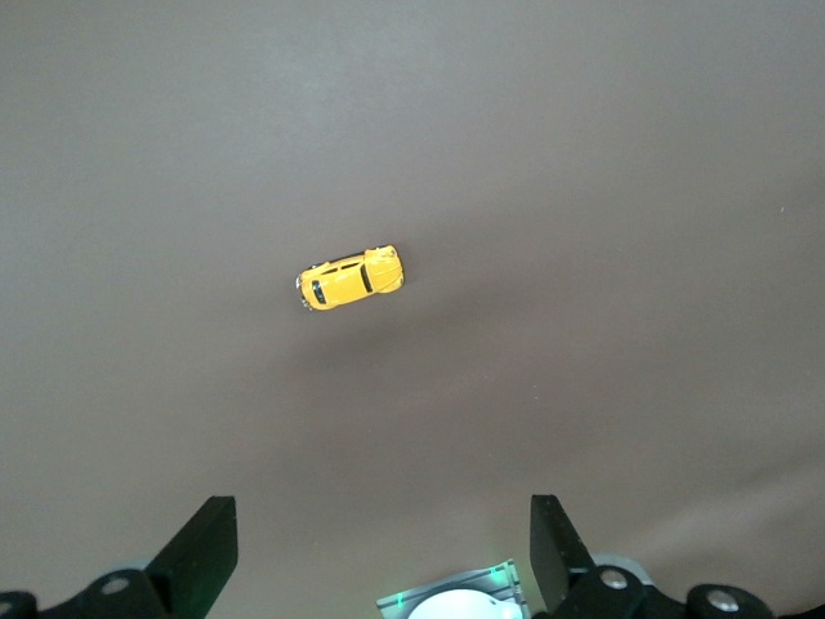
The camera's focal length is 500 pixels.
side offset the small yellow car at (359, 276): 5 cm to the left
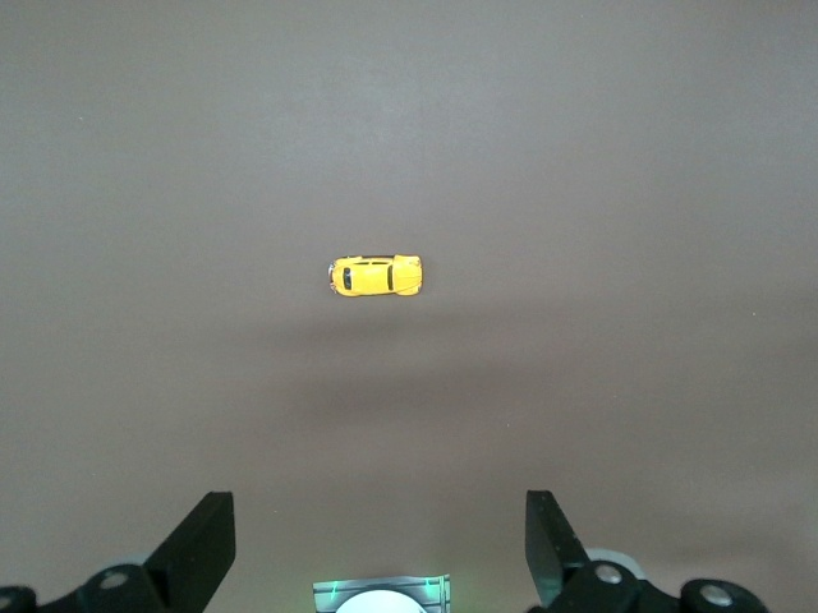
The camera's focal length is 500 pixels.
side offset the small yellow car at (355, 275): 6 cm to the left
